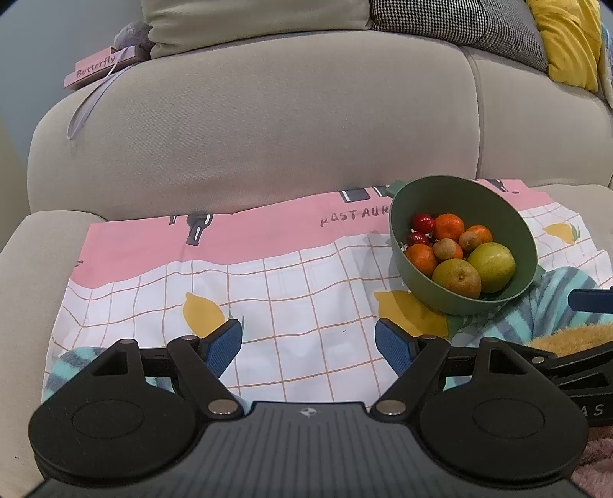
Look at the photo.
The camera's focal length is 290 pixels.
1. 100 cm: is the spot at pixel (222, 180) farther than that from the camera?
no
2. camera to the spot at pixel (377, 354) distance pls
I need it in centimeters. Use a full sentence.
Along the camera's viewing axis, the spot at pixel (377, 354) is 27.7 cm out.
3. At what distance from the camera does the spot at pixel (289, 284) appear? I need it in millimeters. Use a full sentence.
The camera sees the spot at pixel (289, 284) at a depth of 341 mm.
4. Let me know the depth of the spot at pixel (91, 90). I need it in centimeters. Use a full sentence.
Measured from the camera, the spot at pixel (91, 90) is 35.4 cm away.
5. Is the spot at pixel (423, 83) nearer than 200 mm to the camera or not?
no
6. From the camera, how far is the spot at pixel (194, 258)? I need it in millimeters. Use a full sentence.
Measured from the camera, the spot at pixel (194, 258) is 363 mm away.
